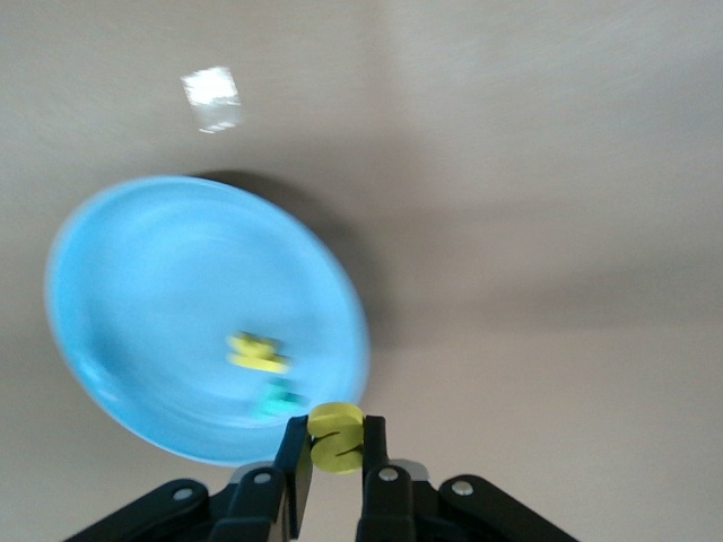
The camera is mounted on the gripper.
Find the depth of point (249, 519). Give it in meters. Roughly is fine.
approx. 0.09 meters
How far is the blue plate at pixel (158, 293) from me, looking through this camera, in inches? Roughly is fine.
approx. 11 inches
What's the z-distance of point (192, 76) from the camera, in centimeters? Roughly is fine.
approx. 23 centimeters
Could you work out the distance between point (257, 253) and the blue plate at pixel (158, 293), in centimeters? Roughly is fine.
approx. 7 centimeters
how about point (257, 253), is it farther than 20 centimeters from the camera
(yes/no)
yes
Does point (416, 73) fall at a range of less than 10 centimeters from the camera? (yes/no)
no
